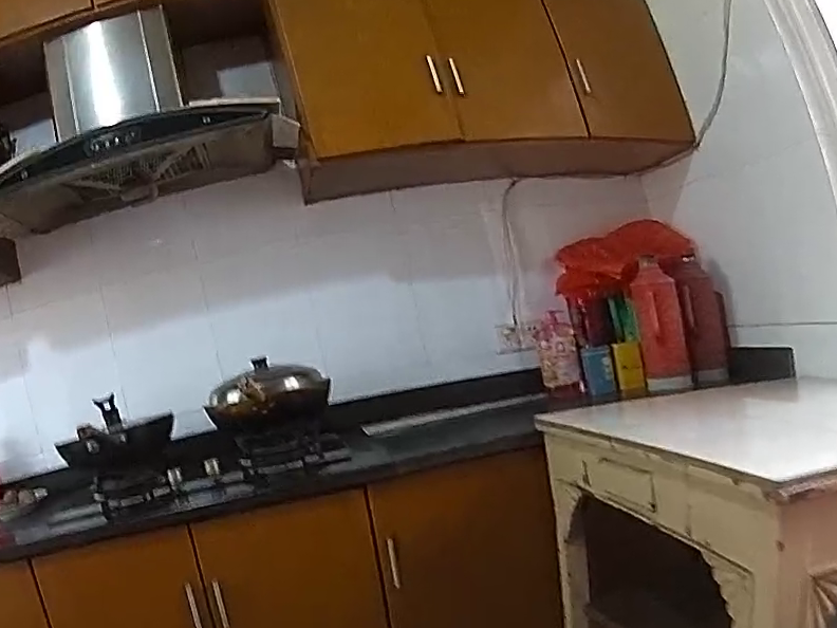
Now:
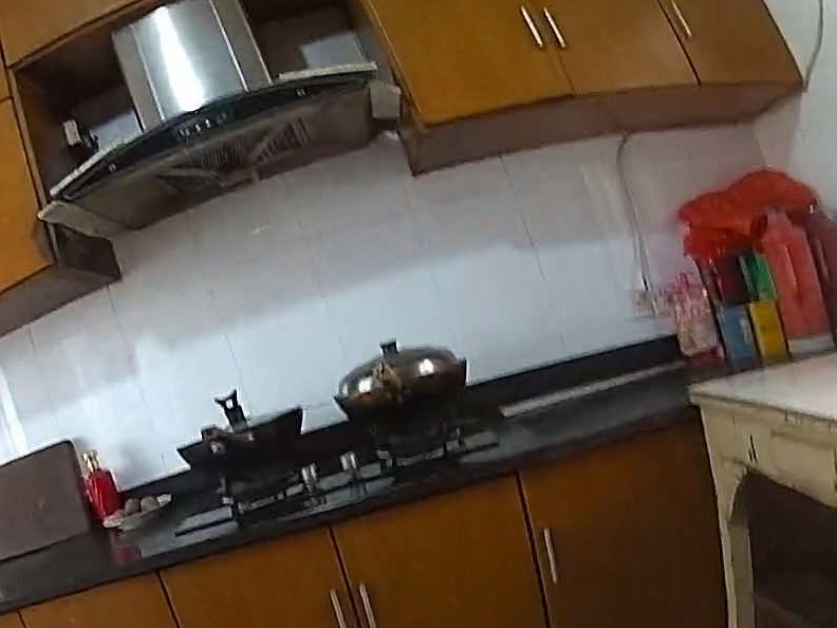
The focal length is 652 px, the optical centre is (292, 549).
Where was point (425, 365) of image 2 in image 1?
[290, 381]
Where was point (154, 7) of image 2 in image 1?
[88, 22]
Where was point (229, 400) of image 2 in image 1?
[107, 402]
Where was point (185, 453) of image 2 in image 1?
[62, 450]
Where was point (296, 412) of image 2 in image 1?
[167, 418]
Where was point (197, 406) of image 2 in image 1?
[78, 406]
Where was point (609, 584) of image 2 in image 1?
[449, 593]
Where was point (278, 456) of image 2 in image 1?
[148, 458]
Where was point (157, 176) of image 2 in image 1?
[65, 185]
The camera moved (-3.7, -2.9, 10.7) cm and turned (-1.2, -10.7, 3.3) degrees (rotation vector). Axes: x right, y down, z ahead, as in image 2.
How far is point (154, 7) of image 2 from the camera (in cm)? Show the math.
Match in image 1: (88, 22)
Lens distortion: too large to triangulate
Depth: about 120.1 cm
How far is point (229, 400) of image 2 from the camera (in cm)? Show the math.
Match in image 1: (107, 402)
Lens distortion: too large to triangulate
Depth: about 145.5 cm
